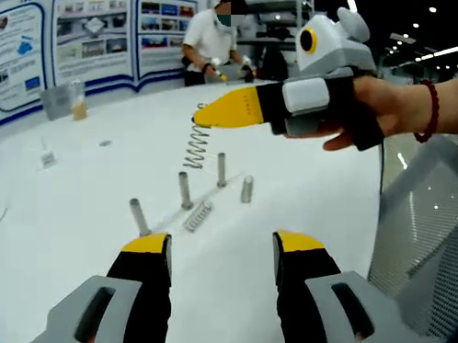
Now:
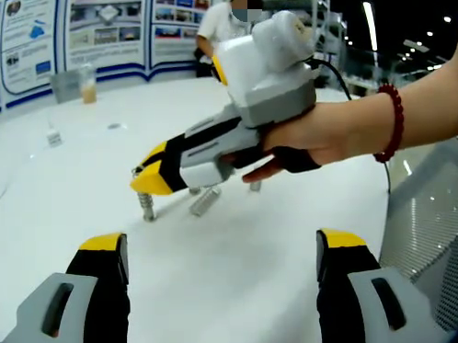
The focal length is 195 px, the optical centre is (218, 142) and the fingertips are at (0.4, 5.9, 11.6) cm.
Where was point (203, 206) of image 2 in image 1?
[197, 221]
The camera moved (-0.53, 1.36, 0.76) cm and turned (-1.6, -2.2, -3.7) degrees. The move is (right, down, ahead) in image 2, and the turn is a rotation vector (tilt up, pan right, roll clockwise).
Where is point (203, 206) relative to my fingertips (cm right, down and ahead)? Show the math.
Match in image 1: (197, 221)
Lens distortion: small
Without the rotation = (197, 221) rotated by (1.6, 2.2, 3.7) degrees = (200, 213)
Disparity in y = 213 - 206 = 7 px, too small to triangulate
Depth ~ 23.1 cm
Right of the camera ~ -1.8 cm
Down from the camera ~ 7.8 cm
From the fingertips = (right, down, depth) - fingertips = (-1.8, 7.8, 23.1) - (0.4, 5.9, 11.6) = (-2.2, 1.9, 11.5) cm
Between the fingers? no
